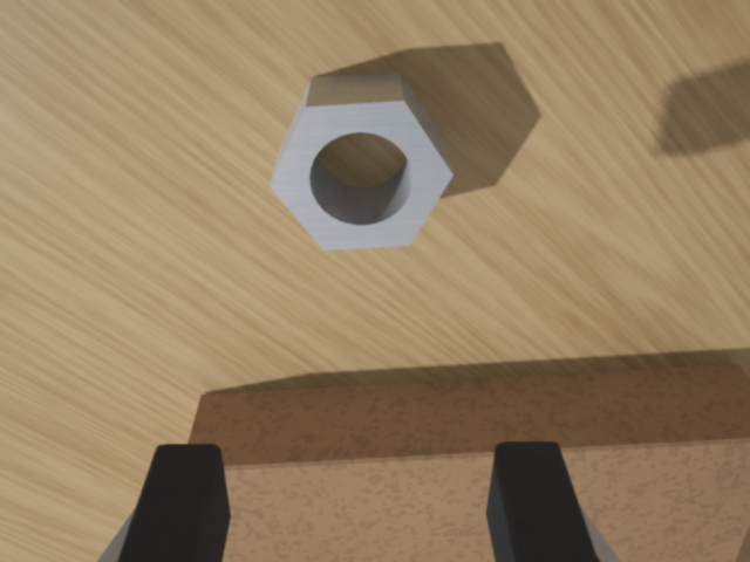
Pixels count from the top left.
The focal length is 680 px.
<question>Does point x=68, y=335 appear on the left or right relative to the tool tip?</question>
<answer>left</answer>
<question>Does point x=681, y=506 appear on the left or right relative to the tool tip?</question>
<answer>right</answer>
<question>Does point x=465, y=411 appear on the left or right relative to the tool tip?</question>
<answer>right</answer>
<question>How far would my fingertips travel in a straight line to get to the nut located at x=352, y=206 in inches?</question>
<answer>2.6</answer>
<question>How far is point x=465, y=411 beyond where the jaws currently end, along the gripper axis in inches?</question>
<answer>2.6</answer>
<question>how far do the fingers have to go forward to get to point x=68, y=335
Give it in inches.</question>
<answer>3.1</answer>
